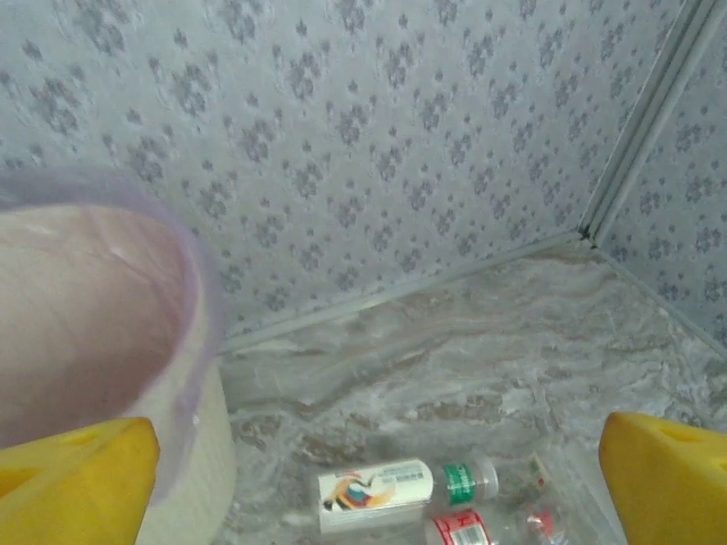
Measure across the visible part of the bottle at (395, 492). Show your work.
True size ≈ 19.9 cm
Edge pixels: (316, 504), (497, 477)
Size in the image = sqrt((497 - 316)^2 + (504 - 477)^2) = 183 px
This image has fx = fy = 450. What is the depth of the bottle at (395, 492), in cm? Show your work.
Distance from the camera = focal length * true size / size in the image = 450 * 19.9 / 183 = 48.9 cm
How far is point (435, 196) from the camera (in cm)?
68.1
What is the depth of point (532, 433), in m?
0.58
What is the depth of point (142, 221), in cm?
38.4
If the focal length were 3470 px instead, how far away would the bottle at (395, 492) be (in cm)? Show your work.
Distance from the camera = focal length * true size / size in the image = 3470 * 19.9 / 183 = 377.3 cm
